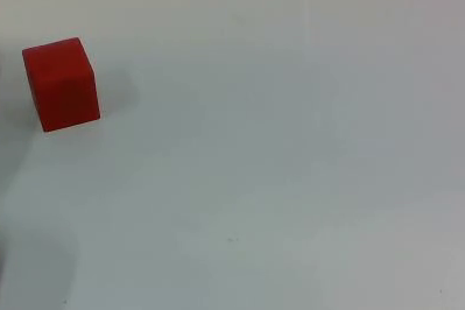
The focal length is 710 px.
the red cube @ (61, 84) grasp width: 2.0 inches
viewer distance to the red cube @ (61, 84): 21.7 inches
